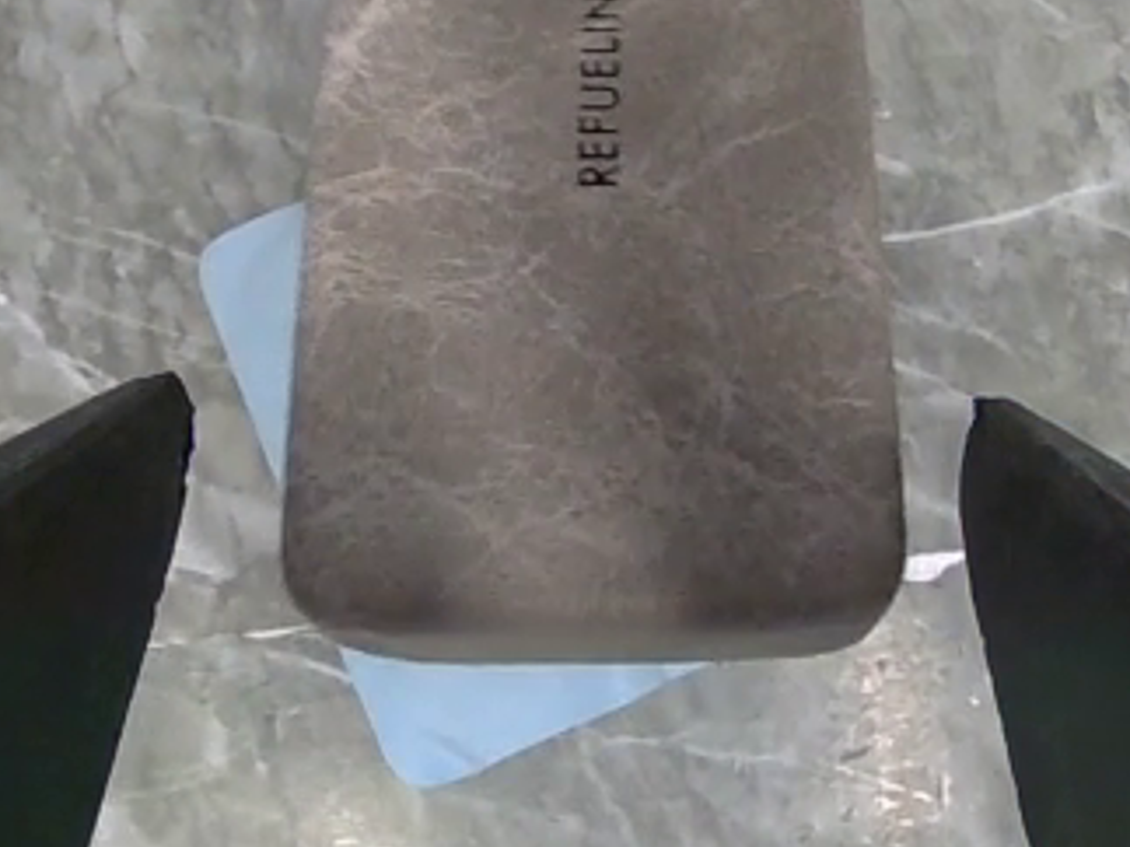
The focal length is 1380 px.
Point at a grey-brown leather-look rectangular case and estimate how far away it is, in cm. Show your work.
Location: (596, 355)
Endpoints: (320, 96), (865, 96)
Size in the image = 865 - 320 = 545 px
True size ≈ 6.2 cm
Distance = focal length · true size / size in the image = 1380 · 6.2 / 545 = 15.7 cm
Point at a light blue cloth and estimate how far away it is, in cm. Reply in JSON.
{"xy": [446, 722], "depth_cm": 31.6}
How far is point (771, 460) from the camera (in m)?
0.140
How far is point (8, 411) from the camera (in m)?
0.320
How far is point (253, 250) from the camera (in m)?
0.332
